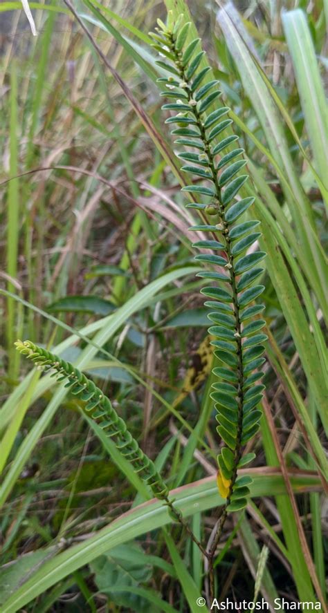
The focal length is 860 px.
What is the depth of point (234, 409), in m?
0.342
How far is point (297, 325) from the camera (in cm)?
41.3
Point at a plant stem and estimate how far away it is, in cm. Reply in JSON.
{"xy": [237, 308], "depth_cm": 33.1}
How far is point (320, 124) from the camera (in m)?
0.433
